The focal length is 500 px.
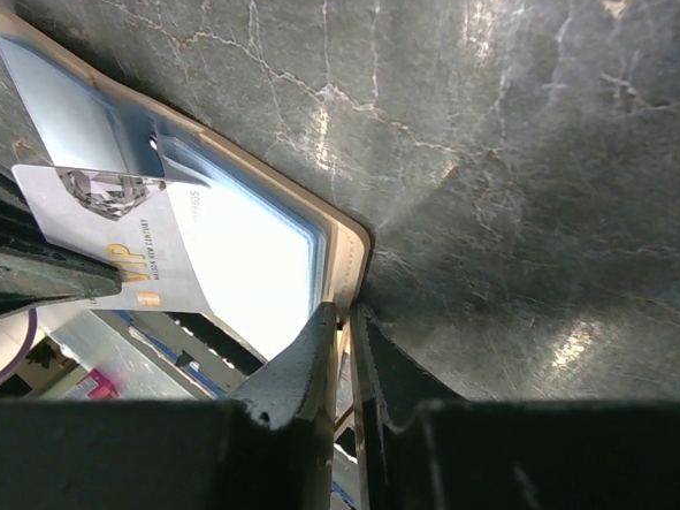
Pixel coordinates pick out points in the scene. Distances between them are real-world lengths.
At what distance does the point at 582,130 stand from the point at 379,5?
39mm

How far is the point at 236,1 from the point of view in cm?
10.3

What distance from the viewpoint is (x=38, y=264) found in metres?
0.159

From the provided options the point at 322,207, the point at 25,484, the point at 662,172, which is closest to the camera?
the point at 25,484

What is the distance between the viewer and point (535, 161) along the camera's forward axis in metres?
0.083

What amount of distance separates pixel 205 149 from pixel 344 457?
178 mm

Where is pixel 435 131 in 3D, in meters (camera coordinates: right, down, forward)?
(0.018, -0.023, 0.092)

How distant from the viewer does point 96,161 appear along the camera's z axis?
18.6 centimetres

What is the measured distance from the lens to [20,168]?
0.462ft

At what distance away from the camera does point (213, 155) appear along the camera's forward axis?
141 millimetres

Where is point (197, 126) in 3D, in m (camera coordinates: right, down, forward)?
(-0.040, -0.036, 0.141)

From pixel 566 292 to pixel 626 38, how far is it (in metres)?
0.049

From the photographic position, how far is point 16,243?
155 millimetres

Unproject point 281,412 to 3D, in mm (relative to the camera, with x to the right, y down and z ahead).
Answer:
(-8, 23, 71)

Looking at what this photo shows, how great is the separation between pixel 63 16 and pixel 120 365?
46.6 centimetres

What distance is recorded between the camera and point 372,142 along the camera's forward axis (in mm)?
104

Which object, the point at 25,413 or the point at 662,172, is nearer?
the point at 25,413

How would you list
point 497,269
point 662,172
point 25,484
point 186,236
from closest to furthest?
point 25,484 < point 662,172 < point 497,269 < point 186,236

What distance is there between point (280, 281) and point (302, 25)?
82 mm

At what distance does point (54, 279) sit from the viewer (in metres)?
0.168

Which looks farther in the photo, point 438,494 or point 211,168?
point 211,168

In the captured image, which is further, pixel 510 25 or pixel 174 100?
pixel 174 100

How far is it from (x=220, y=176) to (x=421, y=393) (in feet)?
0.290
